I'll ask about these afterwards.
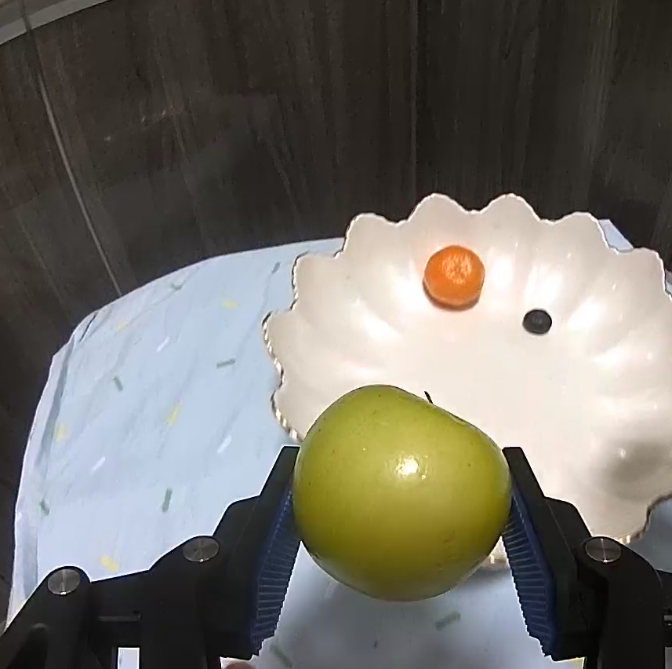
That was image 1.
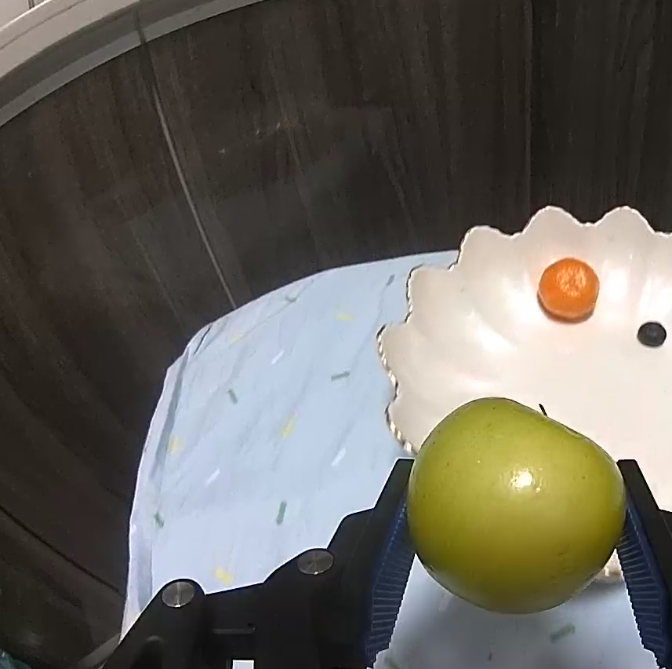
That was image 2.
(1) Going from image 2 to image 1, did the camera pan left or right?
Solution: right
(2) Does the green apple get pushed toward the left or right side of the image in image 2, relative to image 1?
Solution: right
